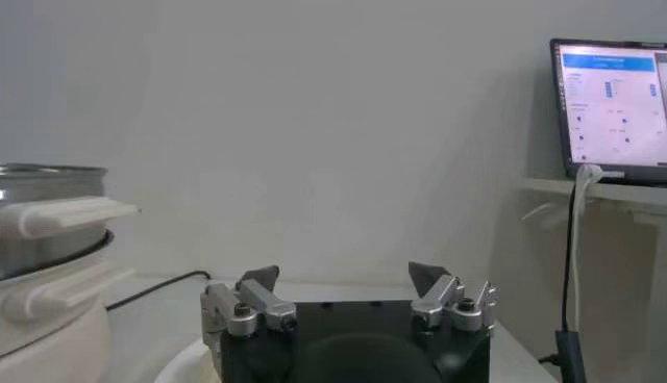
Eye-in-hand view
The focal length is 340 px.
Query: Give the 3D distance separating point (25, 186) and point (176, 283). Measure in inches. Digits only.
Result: 16.5
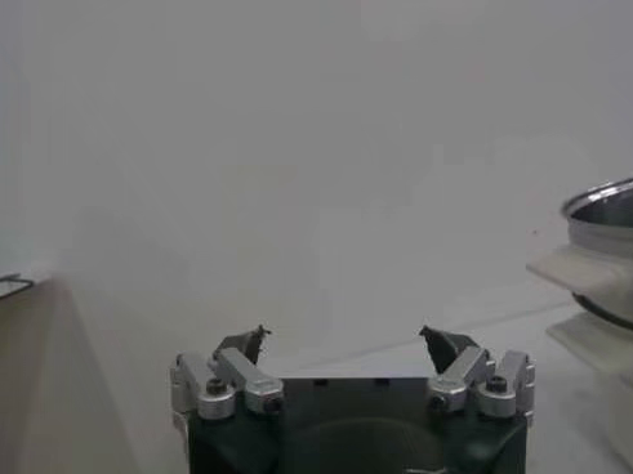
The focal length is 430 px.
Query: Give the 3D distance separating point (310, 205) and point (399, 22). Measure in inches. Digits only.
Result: 11.7
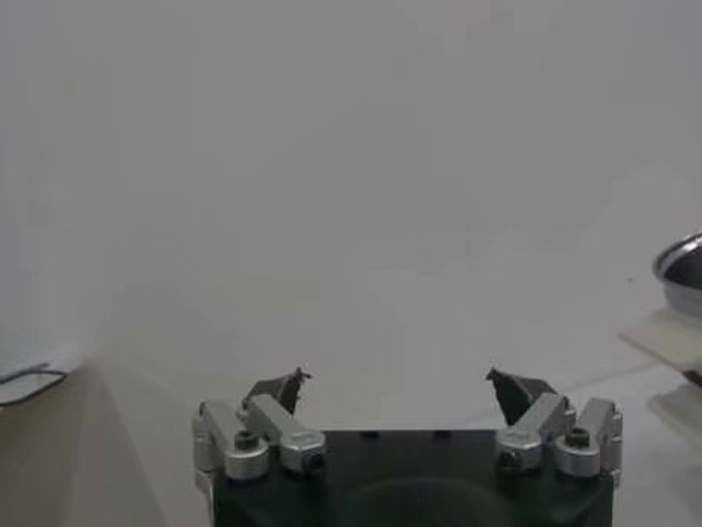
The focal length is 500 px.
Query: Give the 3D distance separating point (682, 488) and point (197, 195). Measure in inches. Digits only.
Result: 24.9
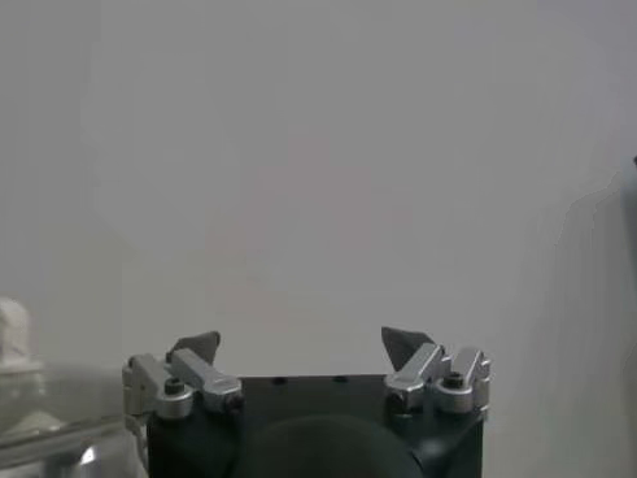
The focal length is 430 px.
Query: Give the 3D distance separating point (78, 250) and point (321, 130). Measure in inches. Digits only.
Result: 16.7
